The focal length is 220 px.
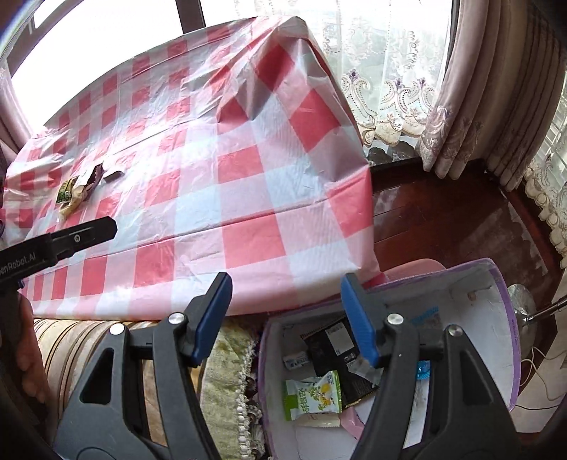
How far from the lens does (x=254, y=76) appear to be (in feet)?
0.88

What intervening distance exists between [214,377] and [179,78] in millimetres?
560

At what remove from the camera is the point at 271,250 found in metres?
0.20

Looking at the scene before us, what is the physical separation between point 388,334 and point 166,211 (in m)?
0.26

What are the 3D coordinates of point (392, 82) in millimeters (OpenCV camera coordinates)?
(449, -583, 711)

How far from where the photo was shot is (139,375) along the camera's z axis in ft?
0.17

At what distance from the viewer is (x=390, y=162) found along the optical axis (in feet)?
3.27

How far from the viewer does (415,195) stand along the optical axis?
3.322 ft

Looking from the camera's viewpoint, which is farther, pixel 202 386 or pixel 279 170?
pixel 279 170

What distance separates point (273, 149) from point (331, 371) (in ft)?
0.96

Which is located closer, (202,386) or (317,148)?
(202,386)

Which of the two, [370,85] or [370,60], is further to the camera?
[370,85]

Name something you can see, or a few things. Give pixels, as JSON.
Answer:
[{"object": "purple-rimmed box", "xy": [505, 318]}]

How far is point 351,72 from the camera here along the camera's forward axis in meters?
0.70

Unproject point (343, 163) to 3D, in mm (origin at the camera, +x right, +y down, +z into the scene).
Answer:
(60, -60, 220)

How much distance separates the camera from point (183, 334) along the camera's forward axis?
7.0 centimetres

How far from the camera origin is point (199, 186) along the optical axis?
0.25m
